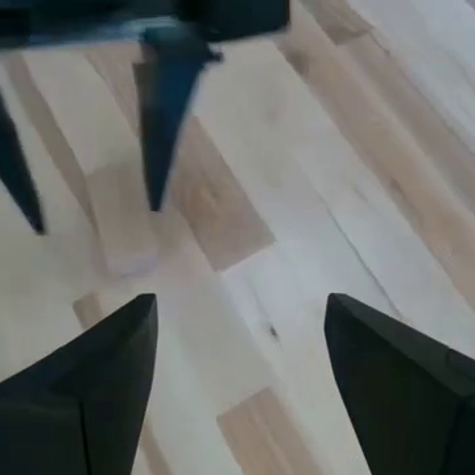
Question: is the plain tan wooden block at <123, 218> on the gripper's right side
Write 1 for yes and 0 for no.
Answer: 0

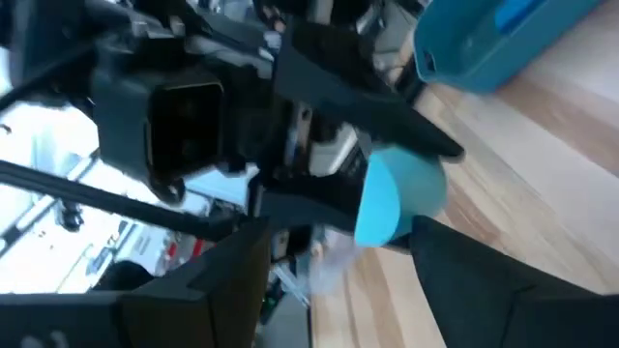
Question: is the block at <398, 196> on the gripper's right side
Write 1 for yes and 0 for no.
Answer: 1

